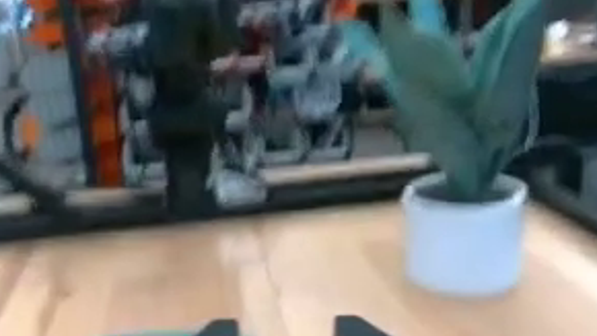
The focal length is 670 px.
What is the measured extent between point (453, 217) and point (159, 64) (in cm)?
26.0

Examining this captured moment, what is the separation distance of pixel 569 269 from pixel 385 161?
33.5 cm

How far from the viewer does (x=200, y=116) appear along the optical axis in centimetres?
70.3

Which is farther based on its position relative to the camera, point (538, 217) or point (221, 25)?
point (538, 217)

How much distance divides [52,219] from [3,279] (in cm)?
11.5

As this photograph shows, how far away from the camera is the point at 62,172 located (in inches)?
109.85

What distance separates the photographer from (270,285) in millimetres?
573

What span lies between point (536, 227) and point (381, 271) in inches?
6.99

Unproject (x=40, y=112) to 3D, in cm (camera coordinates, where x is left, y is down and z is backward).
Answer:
(110.0, -23.8, -275.2)

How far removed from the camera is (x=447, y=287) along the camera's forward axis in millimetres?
540

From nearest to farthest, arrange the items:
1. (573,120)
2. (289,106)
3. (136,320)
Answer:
(136,320), (289,106), (573,120)

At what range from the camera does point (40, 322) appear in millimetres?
519

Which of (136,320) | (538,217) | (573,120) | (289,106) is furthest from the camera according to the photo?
(573,120)

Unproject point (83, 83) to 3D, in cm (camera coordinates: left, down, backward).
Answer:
(86.7, -33.8, -263.1)

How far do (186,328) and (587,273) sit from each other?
0.329 meters

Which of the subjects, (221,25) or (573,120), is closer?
(221,25)

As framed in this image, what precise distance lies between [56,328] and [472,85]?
36.7 cm

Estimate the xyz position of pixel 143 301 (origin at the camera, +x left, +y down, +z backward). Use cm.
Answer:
(13.3, 11.4, -55.1)

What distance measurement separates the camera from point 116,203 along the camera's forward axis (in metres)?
0.760

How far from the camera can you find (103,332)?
500mm

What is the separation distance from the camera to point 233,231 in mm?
713

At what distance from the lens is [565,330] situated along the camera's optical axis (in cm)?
48.0

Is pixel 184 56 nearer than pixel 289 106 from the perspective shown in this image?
Yes
